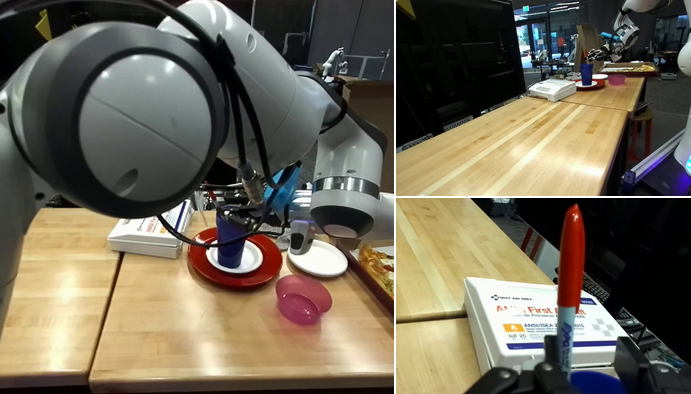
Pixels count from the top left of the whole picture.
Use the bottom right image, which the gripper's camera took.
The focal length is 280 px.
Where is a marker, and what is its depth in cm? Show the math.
Pixel: (571, 274)
Opposite edges: (557, 290), (580, 292)
Apparent size = √((580 − 557)² + (292 − 290)²) = 23 px
True size ≈ 1.3 cm
Distance = focal length × true size / apparent size = 280 × 1.3 / 23 = 15.8 cm
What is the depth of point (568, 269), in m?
0.147
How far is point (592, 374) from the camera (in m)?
0.201
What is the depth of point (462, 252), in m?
0.629
